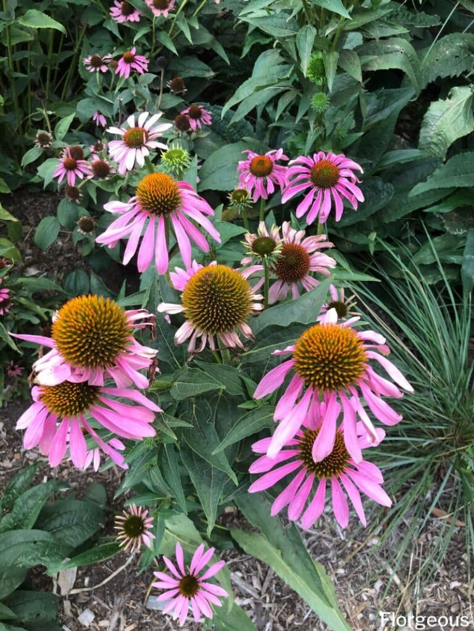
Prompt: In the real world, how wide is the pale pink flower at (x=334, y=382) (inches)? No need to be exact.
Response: Roughly 3 inches

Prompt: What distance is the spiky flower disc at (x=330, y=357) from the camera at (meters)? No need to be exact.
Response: Roughly 0.35 meters

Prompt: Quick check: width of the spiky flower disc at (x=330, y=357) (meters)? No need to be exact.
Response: Roughly 0.04 meters

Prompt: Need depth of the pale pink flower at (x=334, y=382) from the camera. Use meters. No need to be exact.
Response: Roughly 0.36 meters

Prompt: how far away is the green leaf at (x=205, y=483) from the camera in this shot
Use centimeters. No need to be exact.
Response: Roughly 40 centimeters

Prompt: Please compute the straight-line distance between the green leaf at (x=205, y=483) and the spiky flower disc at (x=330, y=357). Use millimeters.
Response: Roughly 110 millimeters

